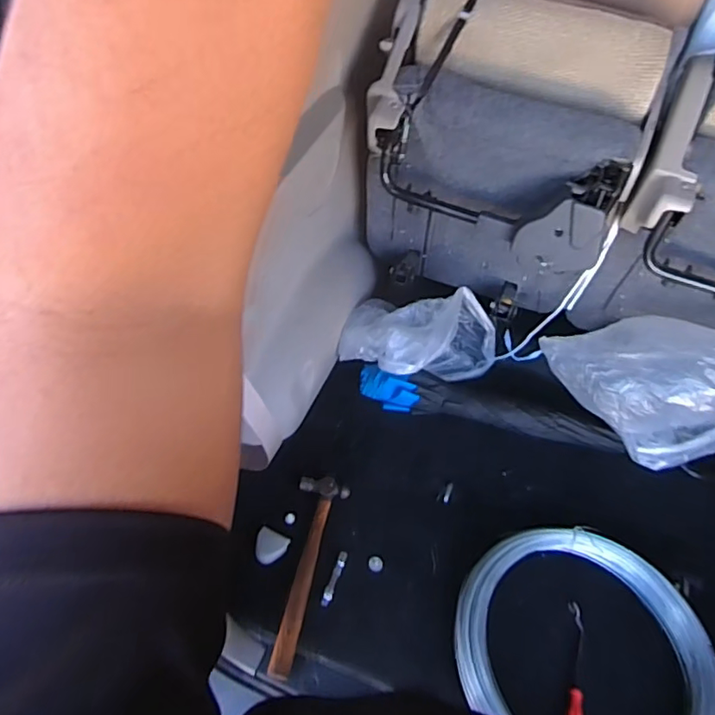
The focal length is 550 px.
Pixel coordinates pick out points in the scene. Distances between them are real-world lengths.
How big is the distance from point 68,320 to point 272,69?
0.091 m

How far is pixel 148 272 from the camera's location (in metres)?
0.162

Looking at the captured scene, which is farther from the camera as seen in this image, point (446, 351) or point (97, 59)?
point (446, 351)

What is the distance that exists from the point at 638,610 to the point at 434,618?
0.361 m

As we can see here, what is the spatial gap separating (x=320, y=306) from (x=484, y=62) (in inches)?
21.66

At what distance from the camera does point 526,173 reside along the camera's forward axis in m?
0.975

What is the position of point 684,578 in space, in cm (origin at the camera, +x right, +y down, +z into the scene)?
(65.2, 44.2, 110.5)

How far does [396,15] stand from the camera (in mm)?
970

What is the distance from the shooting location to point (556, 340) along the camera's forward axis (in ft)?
3.899

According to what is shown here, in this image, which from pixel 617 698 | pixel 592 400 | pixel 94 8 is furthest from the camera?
pixel 592 400

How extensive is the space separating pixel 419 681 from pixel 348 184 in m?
0.977

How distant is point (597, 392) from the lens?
1116 millimetres

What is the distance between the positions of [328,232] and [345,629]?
2.516 ft

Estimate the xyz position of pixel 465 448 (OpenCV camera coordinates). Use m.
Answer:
(0.233, 0.196, 1.192)

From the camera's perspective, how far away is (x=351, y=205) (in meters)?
1.296

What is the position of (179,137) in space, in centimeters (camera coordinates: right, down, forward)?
(-4.7, -5.8, 14.8)

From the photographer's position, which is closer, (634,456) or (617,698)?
(617,698)

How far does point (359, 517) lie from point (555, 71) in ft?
2.854

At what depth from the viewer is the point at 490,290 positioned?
4.484ft

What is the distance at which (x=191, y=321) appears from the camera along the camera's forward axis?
0.578ft

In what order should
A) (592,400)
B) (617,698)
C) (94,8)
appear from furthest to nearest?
(592,400) > (617,698) > (94,8)

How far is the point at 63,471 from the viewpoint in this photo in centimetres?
15.2
